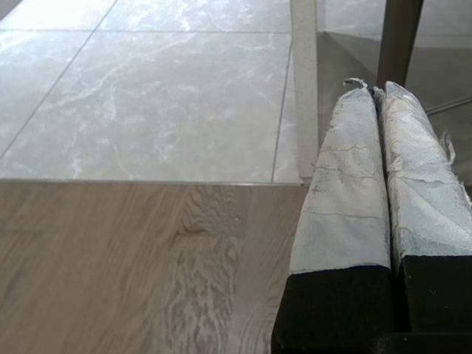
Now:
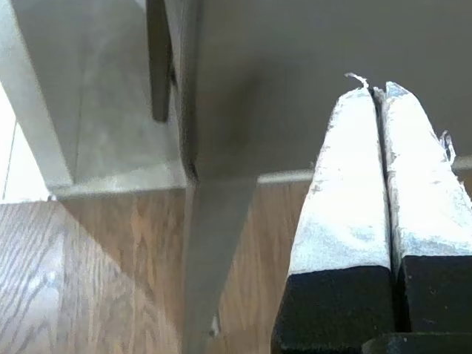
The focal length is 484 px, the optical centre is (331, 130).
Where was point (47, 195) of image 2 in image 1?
[300, 182]
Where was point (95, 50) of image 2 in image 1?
[330, 91]
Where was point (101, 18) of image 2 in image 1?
[333, 71]
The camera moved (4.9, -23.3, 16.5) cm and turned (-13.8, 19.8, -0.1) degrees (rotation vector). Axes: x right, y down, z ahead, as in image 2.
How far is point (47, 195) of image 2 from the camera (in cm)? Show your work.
Same point in image 1: (300, 182)
Lens distortion: small
Corrected for the turn = (300, 182) rotated by (13.8, -19.8, 0.1) degrees = (120, 63)
Disparity in y = 63 − 195 = -132 px
Pixels from centre = 63 − 130 = -67 px
Depth = (focal length × move down − pixels from centre × move ahead) / disparity = (484 × (-23.3) − (-67) × 16.5) / (-132) = (-11277.2 − (-1105.5)) / (-132) = -10171.7 / (-132) = 77.1 cm
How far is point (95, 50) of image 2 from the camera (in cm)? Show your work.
Same point in image 1: (330, 91)
Lens distortion: small
Corrected for the turn = (330, 91) rotated by (13.8, -19.8, 0.1) degrees = (150, -39)
Disparity in y = -39 − 50 = -89 px
Pixels from centre = -39 − 130 = -169 px
Depth = (focal length × move down − pixels from centre × move ahead) / disparity = (484 × (-23.3) − (-169) × 16.5) / (-89) = (-11277.2 − (-2788.5)) / (-89) = -8488.7 / (-89) = 95.4 cm
